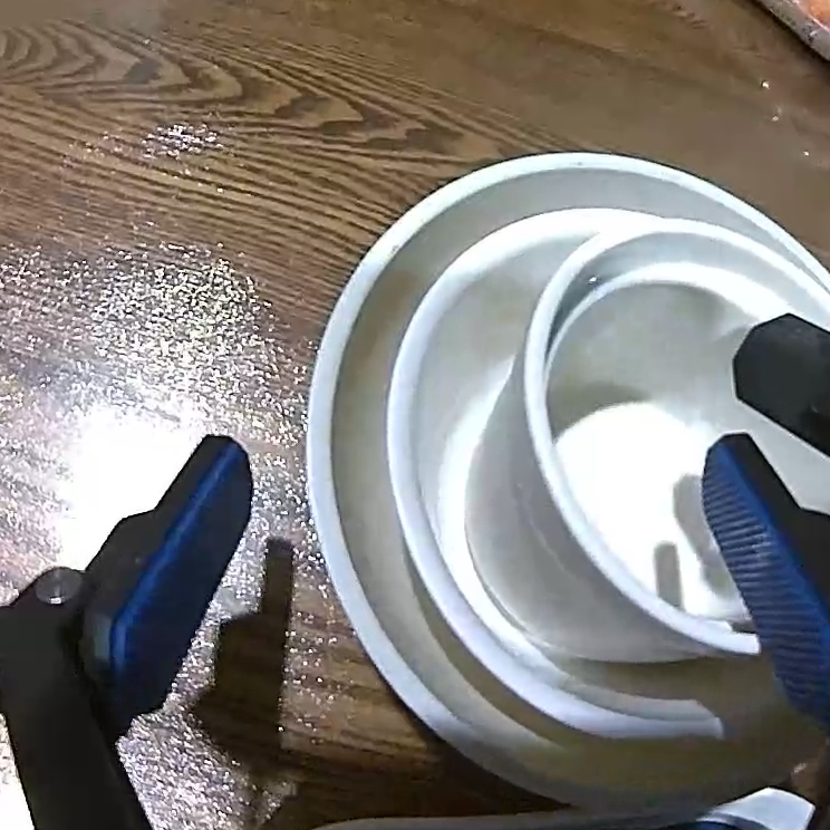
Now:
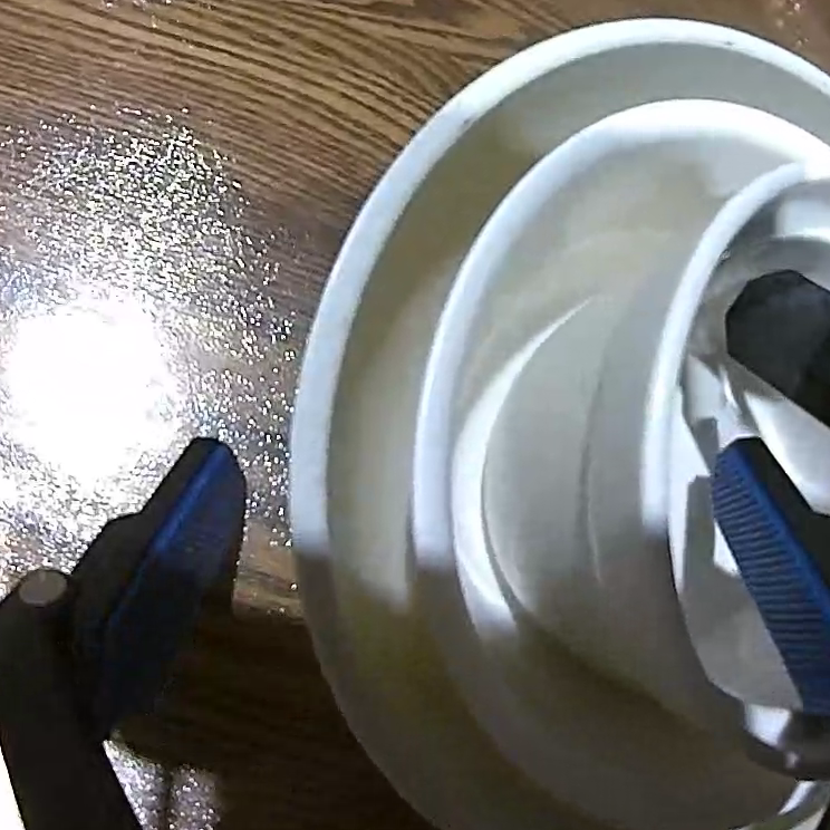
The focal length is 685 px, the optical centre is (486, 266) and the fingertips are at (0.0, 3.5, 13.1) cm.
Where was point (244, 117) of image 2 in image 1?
[270, 248]
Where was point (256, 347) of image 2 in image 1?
[290, 434]
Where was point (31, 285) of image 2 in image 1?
[105, 391]
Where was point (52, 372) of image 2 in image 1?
[128, 459]
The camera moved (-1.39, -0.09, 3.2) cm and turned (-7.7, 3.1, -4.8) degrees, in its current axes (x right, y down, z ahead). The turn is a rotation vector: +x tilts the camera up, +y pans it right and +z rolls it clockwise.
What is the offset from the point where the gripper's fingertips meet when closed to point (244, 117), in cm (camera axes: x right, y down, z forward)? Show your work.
Match in image 1: (270, 248)
Lens distortion: too large to triangulate
Estimated depth: about 14.8 cm
Right of the camera: about -5.5 cm
Down from the camera: about -3.4 cm
Offset = (right, down, depth) - fingertips = (-5.5, -3.4, 14.8) - (0.0, 3.5, 13.1) = (-5.5, -6.9, 1.7) cm
Between the fingers? no
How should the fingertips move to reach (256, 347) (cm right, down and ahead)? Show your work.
Match in image 1: (290, 434)
Lens distortion: too large to triangulate
Estimated depth: about 12.9 cm
Right of the camera: about -4.5 cm
Down from the camera: about 1.6 cm
Offset = (right, down, depth) - fingertips = (-4.5, 1.6, 12.9) - (0.0, 3.5, 13.1) = (-4.5, -1.9, -0.2) cm
Between the fingers? maybe
